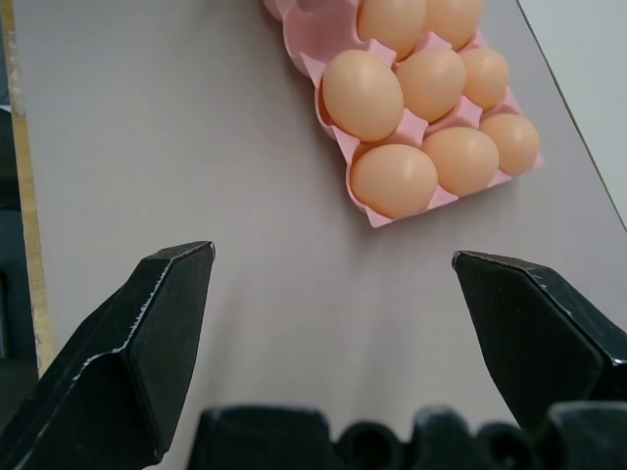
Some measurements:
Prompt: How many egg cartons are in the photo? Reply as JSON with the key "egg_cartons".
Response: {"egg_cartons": 1}

Prompt: what depth is the surface at x=83, y=217 at
(Unit: metres)
Response: Roughly 0.181 m.

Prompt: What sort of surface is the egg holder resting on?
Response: A plain, flat grey tabletop

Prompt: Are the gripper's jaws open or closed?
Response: The gripper's jaws are open, with a wide gap between them.

Prompt: Checking: how far is the pink egg carton seen at x=333, y=126 from my camera right now, in metres?
Response: That's 0.200 m.

